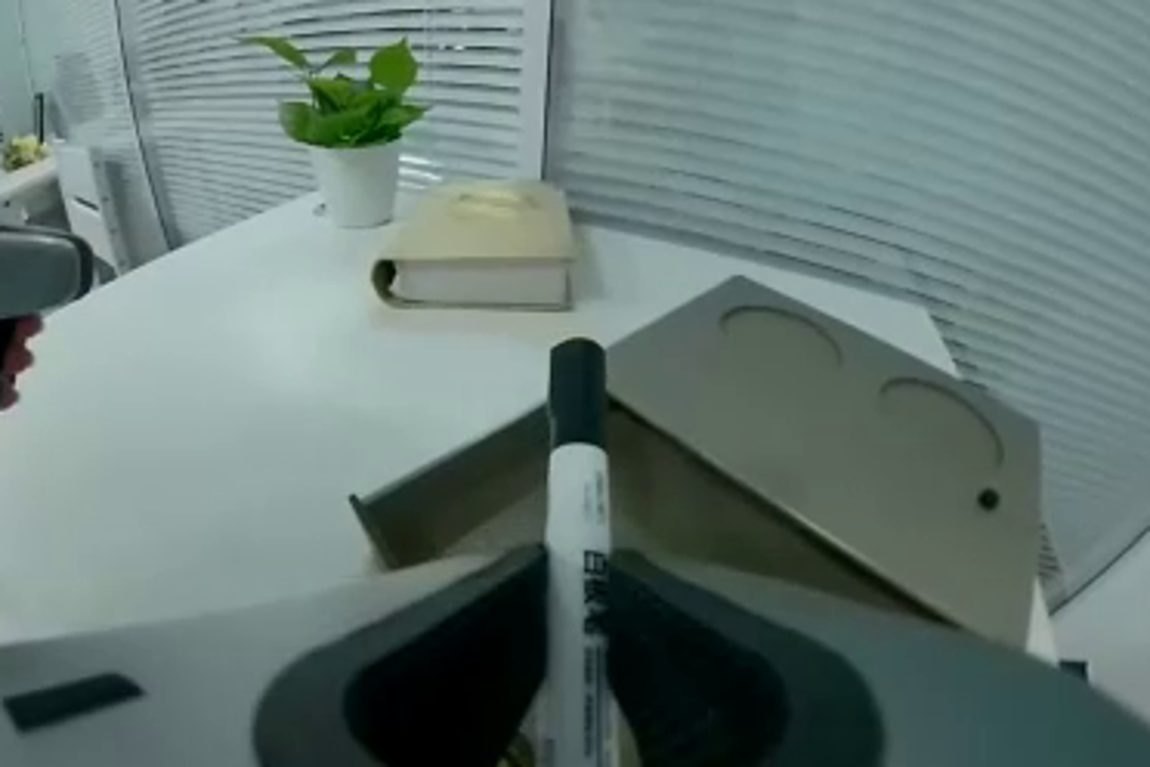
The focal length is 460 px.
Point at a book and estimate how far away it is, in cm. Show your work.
Position in the image: (474, 245)
Edge pixels: (391, 245), (573, 245)
Size in pixels = 573 − 391 = 182 px
Real size ≈ 14.6 cm
Depth = focal length × real size ÷ size in pixels = 460 × 14.6 ÷ 182 = 36.9 cm
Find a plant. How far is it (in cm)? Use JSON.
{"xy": [344, 112], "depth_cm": 41.0}
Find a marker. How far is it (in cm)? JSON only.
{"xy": [570, 753], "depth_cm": 8.5}
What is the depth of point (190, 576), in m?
0.158
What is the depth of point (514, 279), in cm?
35.6
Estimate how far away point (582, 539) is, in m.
0.113
